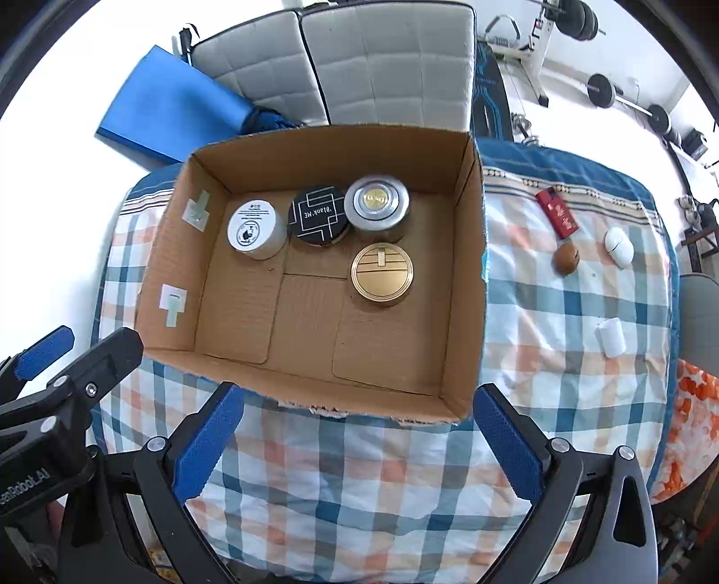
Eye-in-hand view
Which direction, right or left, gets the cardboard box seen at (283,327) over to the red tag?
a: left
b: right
b
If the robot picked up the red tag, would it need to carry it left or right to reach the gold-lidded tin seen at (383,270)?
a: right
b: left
b
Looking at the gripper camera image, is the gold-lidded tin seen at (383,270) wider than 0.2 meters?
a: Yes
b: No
b
